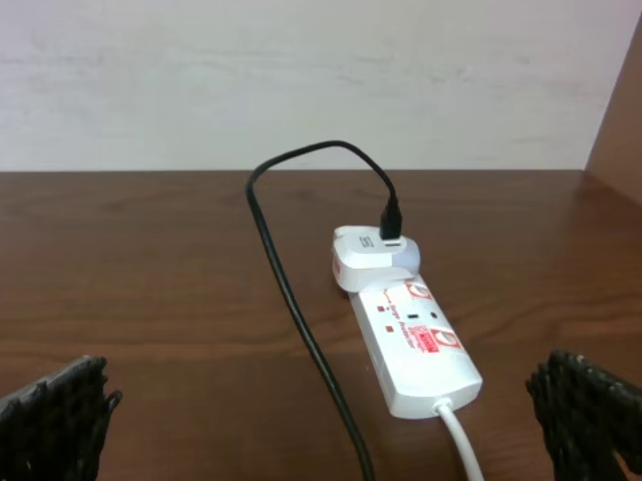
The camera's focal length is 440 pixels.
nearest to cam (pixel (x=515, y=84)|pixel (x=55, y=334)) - Pixel (x=55, y=334)
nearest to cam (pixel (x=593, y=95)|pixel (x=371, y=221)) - Pixel (x=371, y=221)
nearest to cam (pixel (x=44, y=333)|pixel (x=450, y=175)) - Pixel (x=44, y=333)
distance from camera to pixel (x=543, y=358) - 0.34 m
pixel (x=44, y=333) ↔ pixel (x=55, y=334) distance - 0.01 m
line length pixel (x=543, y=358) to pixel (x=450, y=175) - 0.37 m
